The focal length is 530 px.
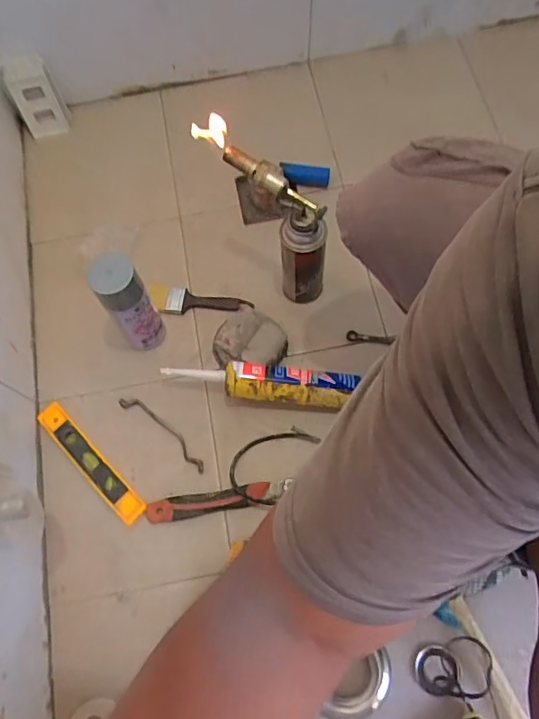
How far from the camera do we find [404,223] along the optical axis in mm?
495

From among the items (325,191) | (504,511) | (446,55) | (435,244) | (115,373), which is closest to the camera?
(504,511)

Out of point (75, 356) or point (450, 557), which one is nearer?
point (450, 557)

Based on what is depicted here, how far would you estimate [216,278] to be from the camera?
88.2 cm

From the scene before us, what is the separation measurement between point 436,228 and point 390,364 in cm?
28.8

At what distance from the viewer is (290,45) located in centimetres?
95.8

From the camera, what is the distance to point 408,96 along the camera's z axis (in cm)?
112.7

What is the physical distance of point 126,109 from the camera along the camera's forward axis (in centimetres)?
104.5

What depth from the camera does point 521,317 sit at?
179 millimetres

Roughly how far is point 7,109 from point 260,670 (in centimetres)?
103.6

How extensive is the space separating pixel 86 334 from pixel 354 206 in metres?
0.543

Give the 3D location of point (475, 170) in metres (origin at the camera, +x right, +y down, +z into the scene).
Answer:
(0.179, -0.164, 0.469)

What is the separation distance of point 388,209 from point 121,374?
52.2 cm

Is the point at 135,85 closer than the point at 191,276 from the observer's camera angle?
No

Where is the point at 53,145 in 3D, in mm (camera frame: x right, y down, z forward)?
(-423, -419, 1030)

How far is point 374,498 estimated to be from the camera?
0.734ft

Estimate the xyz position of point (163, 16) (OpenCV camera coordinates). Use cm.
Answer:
(-17.5, -56.5, 86.9)

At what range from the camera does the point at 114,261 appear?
0.681m

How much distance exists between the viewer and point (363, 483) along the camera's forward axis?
229mm

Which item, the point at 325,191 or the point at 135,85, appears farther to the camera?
the point at 135,85

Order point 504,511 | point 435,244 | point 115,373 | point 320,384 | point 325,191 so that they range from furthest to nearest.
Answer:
point 325,191 > point 115,373 > point 320,384 > point 435,244 > point 504,511

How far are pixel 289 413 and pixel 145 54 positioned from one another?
725mm

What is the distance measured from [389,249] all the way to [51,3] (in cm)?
81.5
